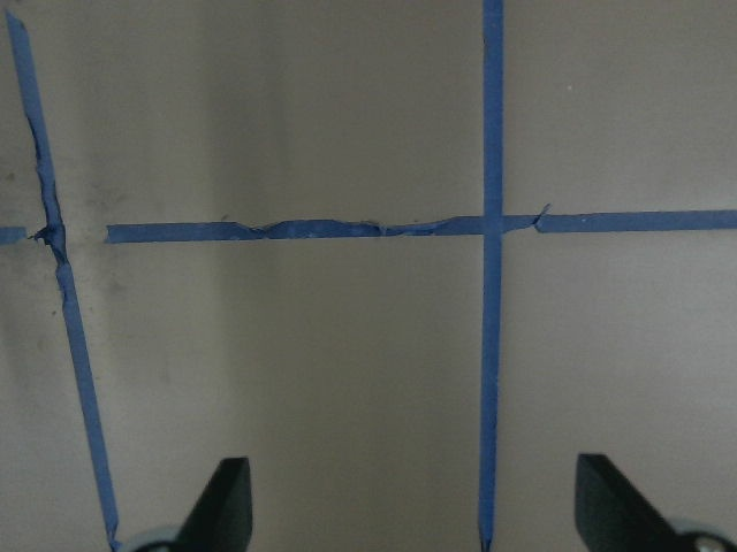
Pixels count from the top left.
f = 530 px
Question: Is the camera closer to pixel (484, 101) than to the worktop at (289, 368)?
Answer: yes

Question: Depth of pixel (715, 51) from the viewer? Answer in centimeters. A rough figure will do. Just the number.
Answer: 26

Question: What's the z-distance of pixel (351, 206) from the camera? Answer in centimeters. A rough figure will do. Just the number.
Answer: 28

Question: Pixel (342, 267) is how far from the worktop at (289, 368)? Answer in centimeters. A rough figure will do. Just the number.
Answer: 7

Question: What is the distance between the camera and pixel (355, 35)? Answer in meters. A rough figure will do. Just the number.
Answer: 0.26

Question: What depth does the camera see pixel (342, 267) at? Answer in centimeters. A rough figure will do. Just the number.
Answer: 29

